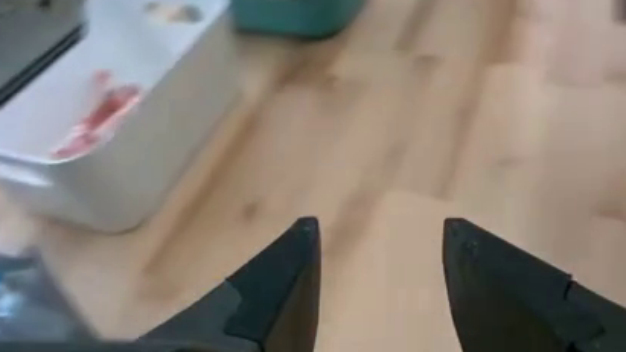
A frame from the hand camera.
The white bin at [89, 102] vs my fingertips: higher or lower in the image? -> higher
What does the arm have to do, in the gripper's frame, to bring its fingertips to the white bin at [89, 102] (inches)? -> left: 8.9, down: 1.9, forward: 12.5
